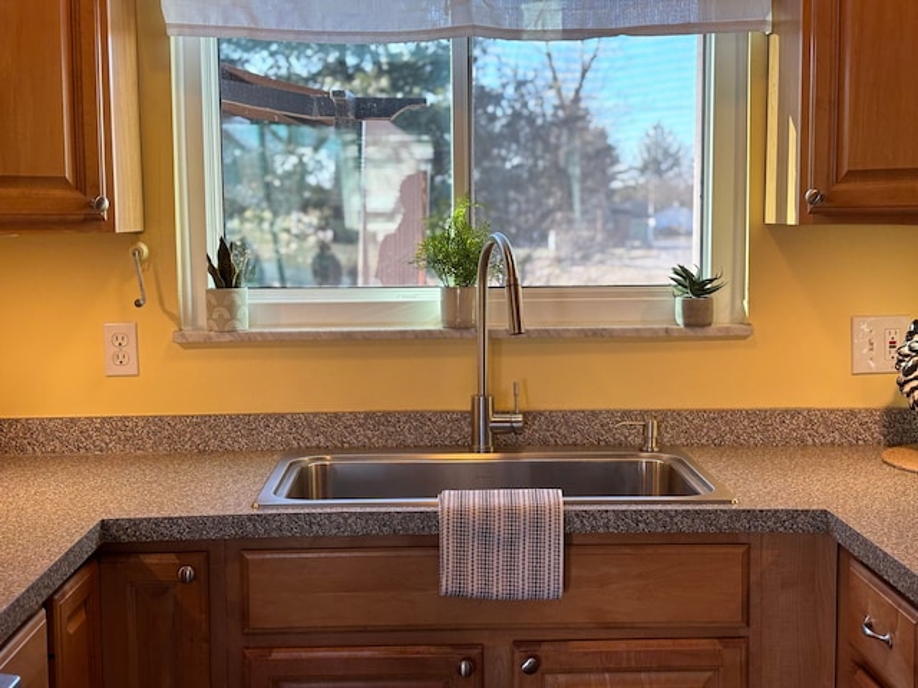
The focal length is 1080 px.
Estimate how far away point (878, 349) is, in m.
2.312
